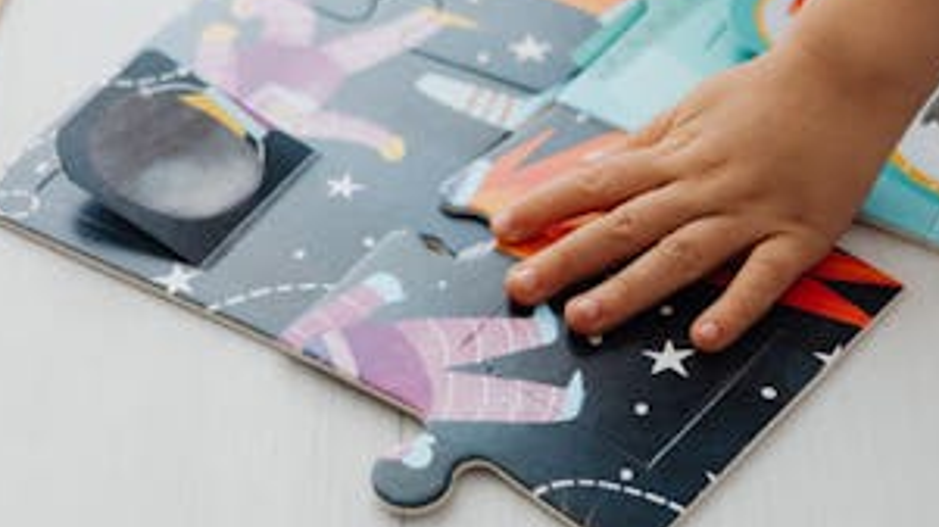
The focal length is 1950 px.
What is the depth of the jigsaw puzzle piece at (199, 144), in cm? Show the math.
Endpoints: (86, 100), (257, 212)
Actual size ≈ 9.3 cm
Size in the image = √((257 − 86)² + (212 − 100)²) = 204 px
Depth = focal length × actual size ÷ size in the image = 1950 × 9.3 ÷ 204 = 88.9 cm
